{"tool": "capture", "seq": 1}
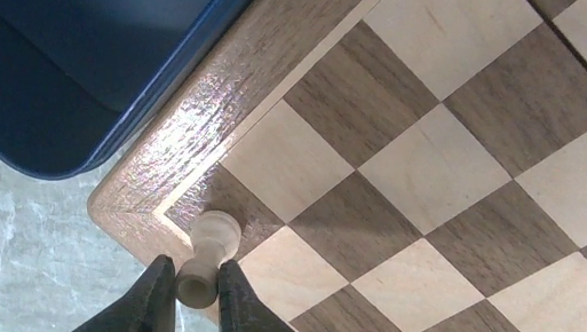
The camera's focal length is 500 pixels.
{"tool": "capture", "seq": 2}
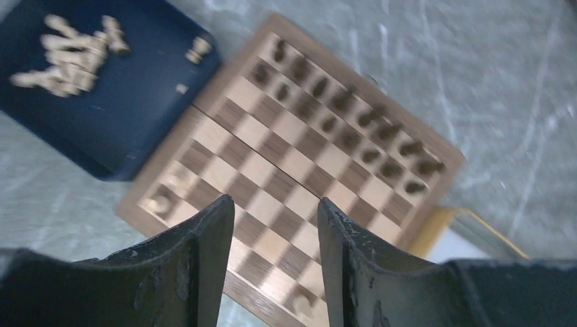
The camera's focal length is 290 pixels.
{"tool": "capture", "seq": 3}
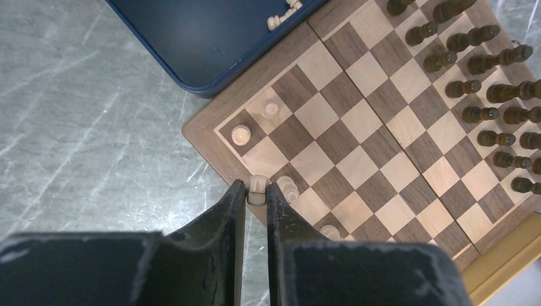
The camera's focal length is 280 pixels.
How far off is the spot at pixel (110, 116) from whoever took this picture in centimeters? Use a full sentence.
The distance between the camera and the spot at pixel (110, 116) comes out to 25 centimeters.
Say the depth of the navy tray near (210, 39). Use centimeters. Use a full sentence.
The distance between the lens and the navy tray near (210, 39) is 25 centimeters.
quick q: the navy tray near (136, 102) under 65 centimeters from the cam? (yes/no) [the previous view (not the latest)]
Yes
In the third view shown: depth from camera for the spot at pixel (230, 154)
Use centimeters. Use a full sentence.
The distance between the camera and the spot at pixel (230, 154) comes out to 24 centimeters.
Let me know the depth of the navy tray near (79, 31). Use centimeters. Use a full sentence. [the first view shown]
In camera coordinates, the navy tray near (79, 31) has a depth of 17 centimeters.
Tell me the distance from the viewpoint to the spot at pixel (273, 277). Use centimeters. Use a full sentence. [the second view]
The spot at pixel (273, 277) lies at roughly 32 centimeters from the camera.
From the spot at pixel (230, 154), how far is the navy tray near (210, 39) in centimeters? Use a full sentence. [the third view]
The spot at pixel (230, 154) and the navy tray near (210, 39) are 11 centimeters apart.
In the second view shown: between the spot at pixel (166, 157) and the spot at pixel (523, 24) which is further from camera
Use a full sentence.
Of the two, the spot at pixel (166, 157) and the spot at pixel (523, 24), the farther is the spot at pixel (523, 24).
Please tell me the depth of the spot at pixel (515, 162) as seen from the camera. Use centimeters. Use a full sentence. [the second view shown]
The camera sees the spot at pixel (515, 162) at a depth of 38 centimeters.
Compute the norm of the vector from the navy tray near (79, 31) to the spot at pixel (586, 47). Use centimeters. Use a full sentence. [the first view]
The Euclidean distance from the navy tray near (79, 31) to the spot at pixel (586, 47) measures 15 centimeters.
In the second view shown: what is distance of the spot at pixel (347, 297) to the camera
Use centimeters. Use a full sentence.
Measured from the camera, the spot at pixel (347, 297) is 8 centimeters away.
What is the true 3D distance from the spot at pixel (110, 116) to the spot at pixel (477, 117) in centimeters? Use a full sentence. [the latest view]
In the real scene, the spot at pixel (110, 116) and the spot at pixel (477, 117) are separated by 33 centimeters, point to point.
